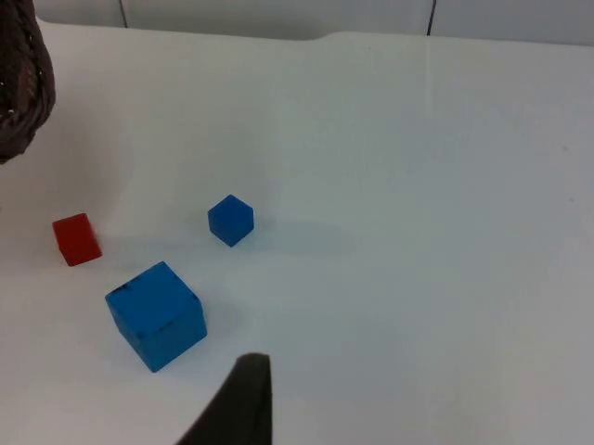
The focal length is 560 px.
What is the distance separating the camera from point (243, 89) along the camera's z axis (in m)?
0.65

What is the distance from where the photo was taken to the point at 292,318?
0.45 m

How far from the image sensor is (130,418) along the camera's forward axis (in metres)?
0.40

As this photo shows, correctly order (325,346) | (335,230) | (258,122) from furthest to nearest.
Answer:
(258,122)
(335,230)
(325,346)

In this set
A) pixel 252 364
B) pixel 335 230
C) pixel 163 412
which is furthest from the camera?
pixel 335 230

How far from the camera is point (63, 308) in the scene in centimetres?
45.5

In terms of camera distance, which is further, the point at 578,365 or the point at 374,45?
the point at 374,45

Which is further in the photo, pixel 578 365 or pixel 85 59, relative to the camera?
pixel 85 59

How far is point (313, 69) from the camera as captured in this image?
678mm

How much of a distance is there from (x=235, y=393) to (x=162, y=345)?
0.32 meters

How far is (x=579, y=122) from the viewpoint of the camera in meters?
0.61

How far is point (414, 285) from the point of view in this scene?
47.3 cm

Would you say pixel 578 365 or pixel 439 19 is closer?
pixel 578 365

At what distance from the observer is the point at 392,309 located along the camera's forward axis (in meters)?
0.46

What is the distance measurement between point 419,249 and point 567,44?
1.335ft

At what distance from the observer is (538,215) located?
20.68 inches

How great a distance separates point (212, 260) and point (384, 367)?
0.17 meters

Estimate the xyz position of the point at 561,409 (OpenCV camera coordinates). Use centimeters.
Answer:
(18.7, 12.1, 40.3)

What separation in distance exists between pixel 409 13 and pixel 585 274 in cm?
39.8

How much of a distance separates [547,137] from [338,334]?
0.33m

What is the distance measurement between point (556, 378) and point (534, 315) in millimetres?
54

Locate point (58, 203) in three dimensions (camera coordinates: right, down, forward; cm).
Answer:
(-22.1, -3.2, 52.9)

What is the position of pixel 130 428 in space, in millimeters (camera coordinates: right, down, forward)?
(-114, 131, 392)
